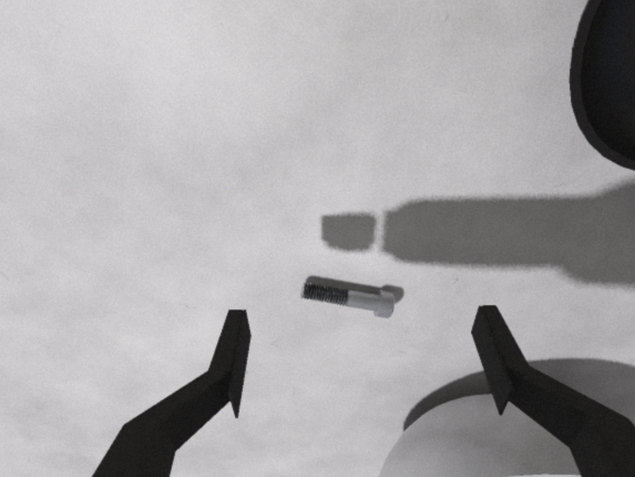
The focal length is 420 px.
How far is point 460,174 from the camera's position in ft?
0.529

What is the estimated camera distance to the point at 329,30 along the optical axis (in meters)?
0.131

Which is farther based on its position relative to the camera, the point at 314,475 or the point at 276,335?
the point at 314,475

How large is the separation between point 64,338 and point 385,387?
0.178 m

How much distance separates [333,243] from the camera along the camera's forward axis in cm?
18.3

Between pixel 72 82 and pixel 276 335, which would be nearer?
pixel 72 82

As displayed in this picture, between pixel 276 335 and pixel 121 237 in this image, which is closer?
pixel 121 237

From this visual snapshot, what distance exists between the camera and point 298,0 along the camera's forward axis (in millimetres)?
126

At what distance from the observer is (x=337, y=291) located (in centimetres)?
19.3

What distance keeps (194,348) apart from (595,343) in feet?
0.695

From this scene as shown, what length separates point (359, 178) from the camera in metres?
0.163

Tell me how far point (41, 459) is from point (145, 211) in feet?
0.831

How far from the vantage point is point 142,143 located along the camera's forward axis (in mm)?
155

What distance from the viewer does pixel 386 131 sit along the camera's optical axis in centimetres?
15.1

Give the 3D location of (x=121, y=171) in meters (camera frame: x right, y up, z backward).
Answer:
(-0.075, 0.026, -0.163)

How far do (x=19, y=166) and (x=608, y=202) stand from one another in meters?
0.231

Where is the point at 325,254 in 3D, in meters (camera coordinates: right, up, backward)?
(0.003, -0.007, -0.187)
